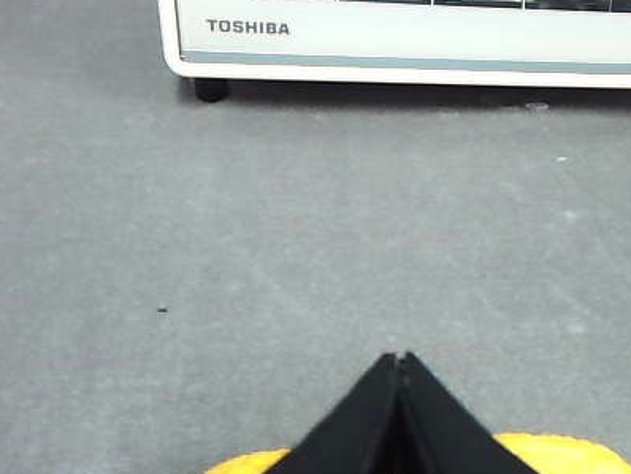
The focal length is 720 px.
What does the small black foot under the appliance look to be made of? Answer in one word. Rubber
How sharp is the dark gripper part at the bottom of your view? It looks blurry and out of focus.
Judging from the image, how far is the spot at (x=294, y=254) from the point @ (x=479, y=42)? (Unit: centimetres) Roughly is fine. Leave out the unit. 17
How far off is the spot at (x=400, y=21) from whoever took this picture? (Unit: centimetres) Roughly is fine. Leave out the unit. 38
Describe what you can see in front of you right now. I see a mostly bare grey surface with the lower edge of a white Toshiba appliance at the top, and a dark gripper with yellow shapes beside it at the bottom.
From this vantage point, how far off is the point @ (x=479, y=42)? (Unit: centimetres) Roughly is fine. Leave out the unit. 39
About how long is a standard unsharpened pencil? A standard new pencil is about 19 centimetres long.
